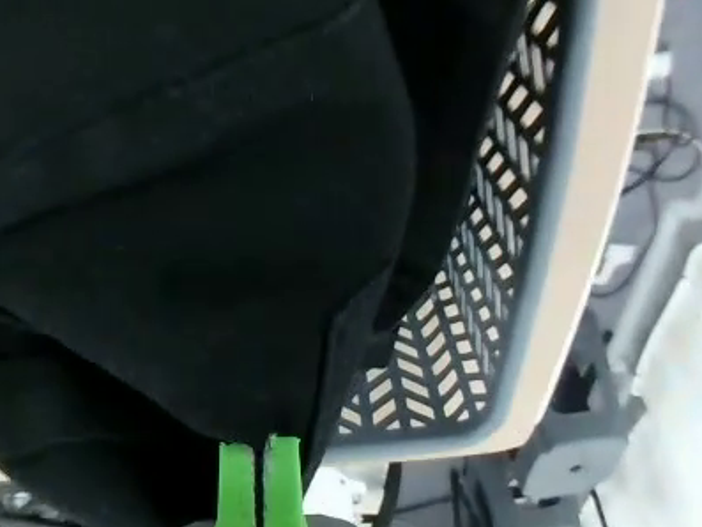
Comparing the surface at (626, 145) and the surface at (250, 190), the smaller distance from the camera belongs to the surface at (250, 190).
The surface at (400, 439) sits twenty-nine centimetres from the camera.
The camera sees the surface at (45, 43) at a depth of eleven centimetres.
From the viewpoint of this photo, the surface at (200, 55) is twelve centimetres away.
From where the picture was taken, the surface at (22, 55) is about eleven centimetres away.
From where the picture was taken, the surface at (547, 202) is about twenty-one centimetres away.
